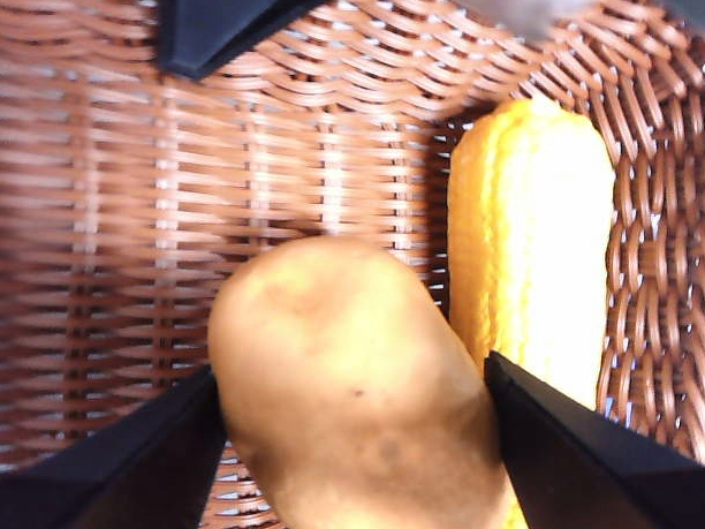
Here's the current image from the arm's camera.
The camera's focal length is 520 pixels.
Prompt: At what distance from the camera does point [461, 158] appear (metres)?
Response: 0.164 m

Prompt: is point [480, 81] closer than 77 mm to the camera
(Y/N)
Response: N

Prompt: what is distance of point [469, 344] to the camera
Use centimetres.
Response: 15.9 cm

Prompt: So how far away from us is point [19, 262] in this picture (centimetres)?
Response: 13.5 cm

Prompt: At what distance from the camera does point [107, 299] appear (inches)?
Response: 5.7 in

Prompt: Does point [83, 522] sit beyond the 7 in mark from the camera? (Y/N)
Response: N

